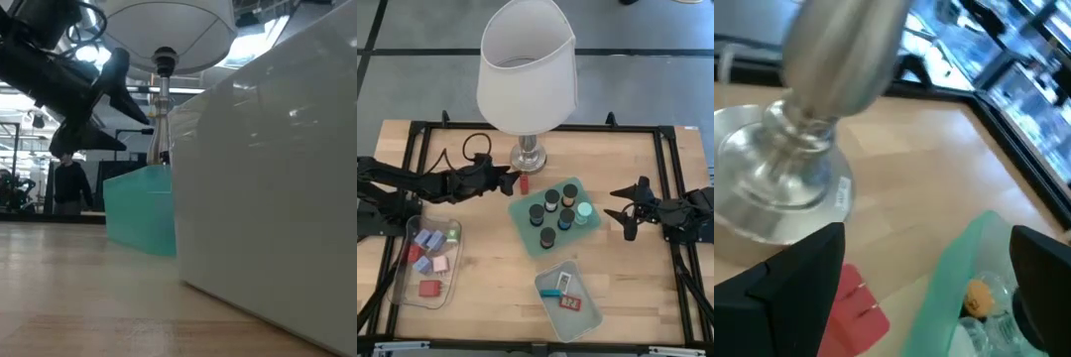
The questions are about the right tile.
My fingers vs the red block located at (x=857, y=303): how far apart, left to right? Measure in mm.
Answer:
Close to 32 mm to the left.
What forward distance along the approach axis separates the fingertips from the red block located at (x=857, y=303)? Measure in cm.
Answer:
Close to 5.0 cm.
